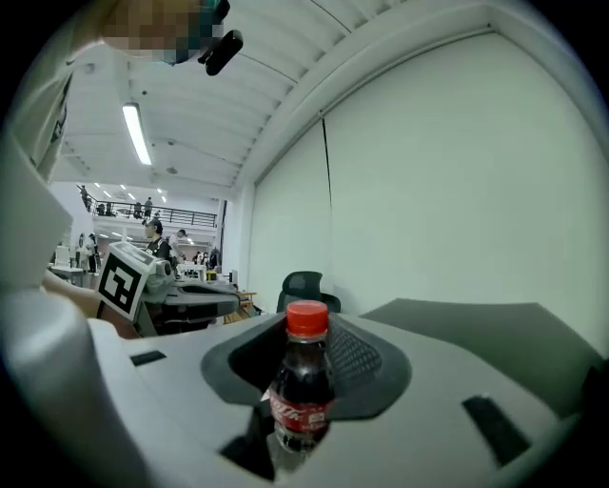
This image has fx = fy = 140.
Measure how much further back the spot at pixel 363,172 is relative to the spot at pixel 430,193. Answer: 0.292 meters
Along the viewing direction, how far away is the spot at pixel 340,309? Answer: 0.707 meters
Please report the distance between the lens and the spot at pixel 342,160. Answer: 0.950 meters
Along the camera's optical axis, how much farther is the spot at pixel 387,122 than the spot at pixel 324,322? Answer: 0.559 meters
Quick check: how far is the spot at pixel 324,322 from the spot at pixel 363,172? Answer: 0.935 meters
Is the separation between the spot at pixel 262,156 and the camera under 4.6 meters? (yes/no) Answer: yes
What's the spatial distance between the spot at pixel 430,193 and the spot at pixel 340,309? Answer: 0.719 meters
